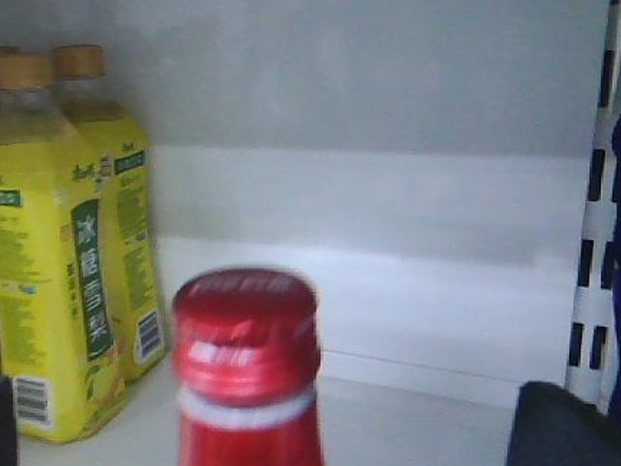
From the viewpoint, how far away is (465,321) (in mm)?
432

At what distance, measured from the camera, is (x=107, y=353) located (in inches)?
16.41

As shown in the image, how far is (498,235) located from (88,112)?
0.251 m

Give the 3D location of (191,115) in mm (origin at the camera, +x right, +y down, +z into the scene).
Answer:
(-75, -75, 452)

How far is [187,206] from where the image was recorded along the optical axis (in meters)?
0.471

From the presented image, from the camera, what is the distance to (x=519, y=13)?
0.376 m

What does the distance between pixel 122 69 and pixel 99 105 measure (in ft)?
0.115

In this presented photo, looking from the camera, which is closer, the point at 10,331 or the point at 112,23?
the point at 10,331

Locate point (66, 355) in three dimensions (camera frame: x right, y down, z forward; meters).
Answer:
(-0.135, 0.069, 0.387)

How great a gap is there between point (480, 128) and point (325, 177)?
95 millimetres

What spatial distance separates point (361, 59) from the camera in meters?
0.409

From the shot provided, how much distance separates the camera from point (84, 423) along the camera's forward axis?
0.400 m

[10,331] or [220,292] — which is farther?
[10,331]

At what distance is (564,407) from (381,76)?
1.055 ft

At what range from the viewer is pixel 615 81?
0.371 metres

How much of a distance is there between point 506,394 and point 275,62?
0.243m

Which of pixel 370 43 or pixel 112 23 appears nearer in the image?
pixel 370 43

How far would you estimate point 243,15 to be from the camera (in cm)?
42.4

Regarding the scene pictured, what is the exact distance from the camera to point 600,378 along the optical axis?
416 mm

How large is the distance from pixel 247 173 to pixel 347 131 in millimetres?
71

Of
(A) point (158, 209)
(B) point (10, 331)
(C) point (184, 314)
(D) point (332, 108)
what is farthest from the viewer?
(A) point (158, 209)

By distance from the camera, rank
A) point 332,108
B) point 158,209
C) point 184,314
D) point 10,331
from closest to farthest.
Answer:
point 184,314 → point 10,331 → point 332,108 → point 158,209

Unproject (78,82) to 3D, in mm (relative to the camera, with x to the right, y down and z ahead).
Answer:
(-142, -92, 432)
